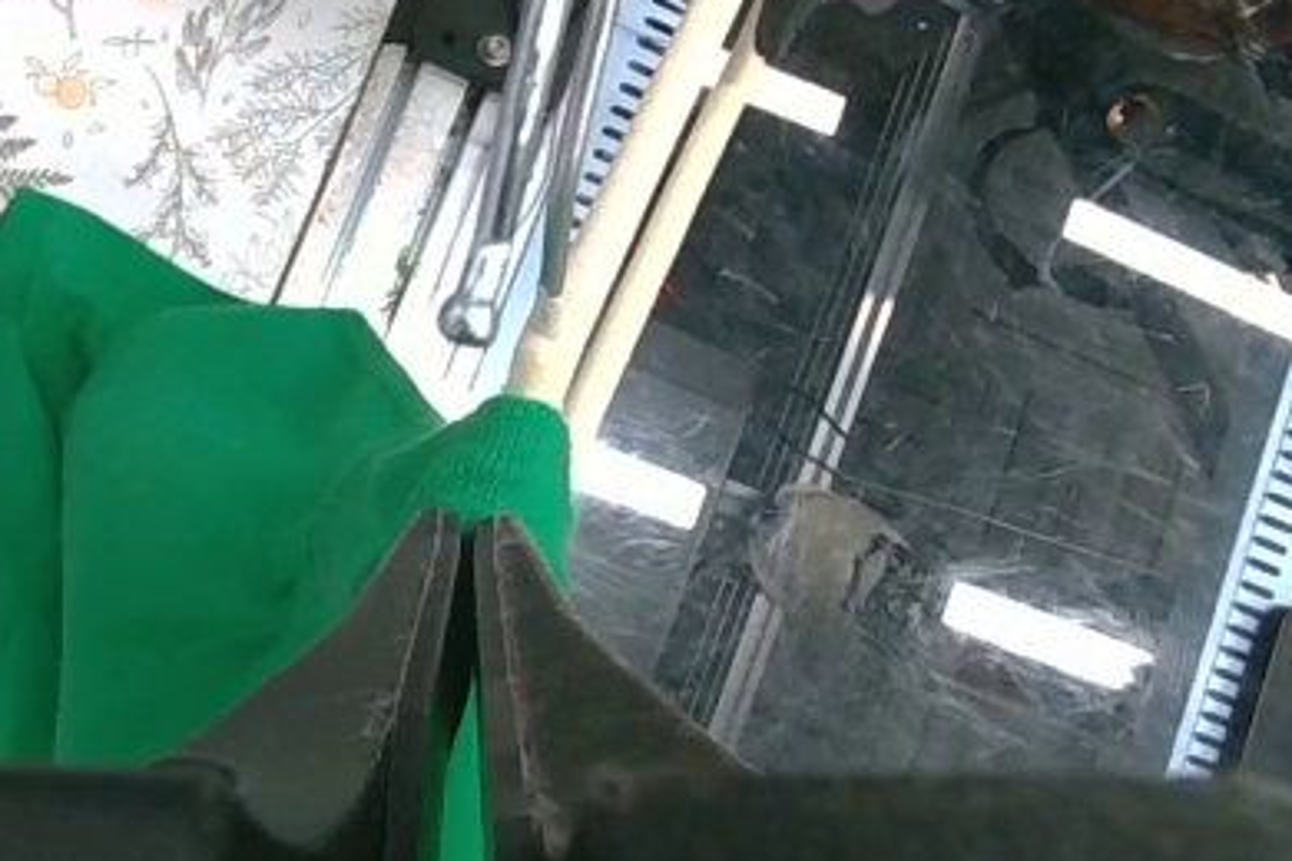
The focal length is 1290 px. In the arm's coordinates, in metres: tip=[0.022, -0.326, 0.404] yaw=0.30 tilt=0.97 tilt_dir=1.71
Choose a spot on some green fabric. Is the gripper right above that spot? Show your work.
Green fabric: pixel (34, 498)
Where the gripper would land: (255, 476)
Error right in the image ≈ -0.083 m
Error up in the image ≈ -0.008 m
Image right, in the arm's axes = (cos(yaw), sin(yaw)) = (cos(0.30), sin(0.30)) = (0.955, 0.296)
Image up, in the arm's axes = (-sin(yaw), cos(yaw)) = (-0.296, 0.955)
Move = error right × image right + error up × image up = -0.083 × (0.955, 0.296) + (-0.008) × (-0.296, 0.955) = (-0.077, -0.032) m
New position = tip + move = (0.022, -0.326) + (-0.077, -0.032) = (-0.055, -0.358) m
Length of the move = √((-0.077)² + (-0.032)²) = 0.083 m
Lined up (within 0.02 m)? 0.083 ≥ 0.02, so no
